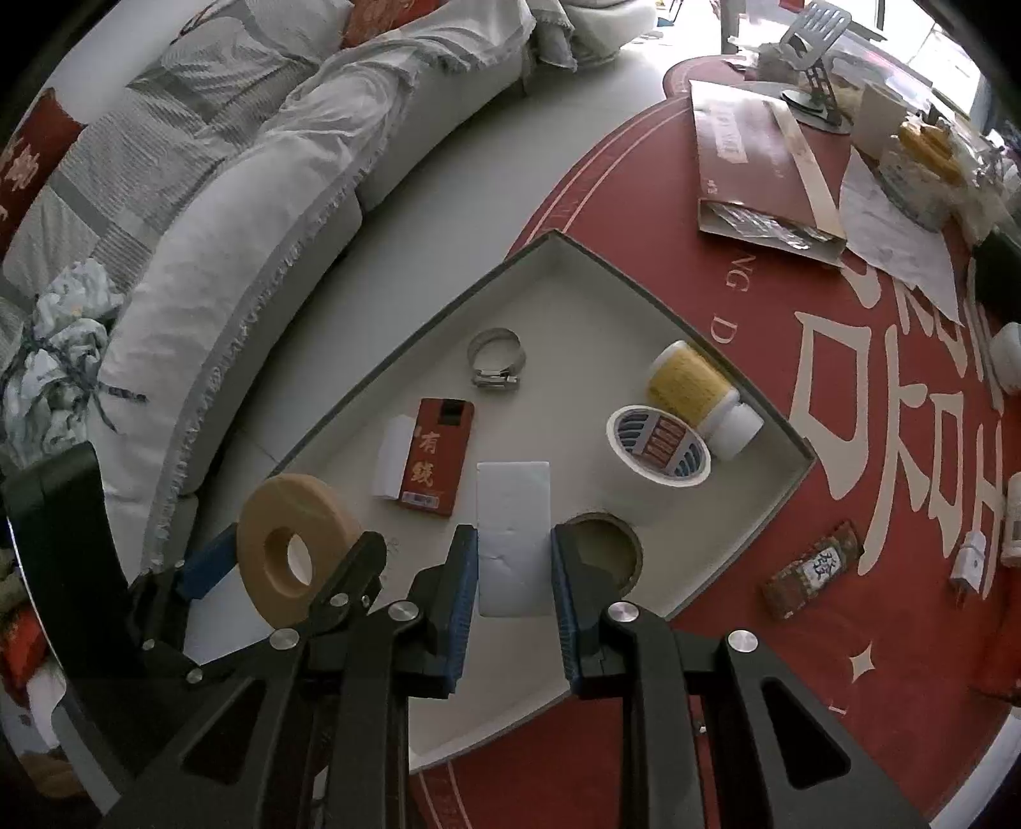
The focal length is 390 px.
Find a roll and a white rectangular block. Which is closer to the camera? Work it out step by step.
Roll: at (285, 507), depth ≈ 15.7 cm
White rectangular block: at (512, 516), depth ≈ 11.9 cm
Depths: 11.9 < 15.7
Closer: white rectangular block
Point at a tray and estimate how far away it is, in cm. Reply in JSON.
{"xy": [590, 329], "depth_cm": 23.4}
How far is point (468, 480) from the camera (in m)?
0.22
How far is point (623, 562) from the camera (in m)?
0.17
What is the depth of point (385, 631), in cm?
7.0
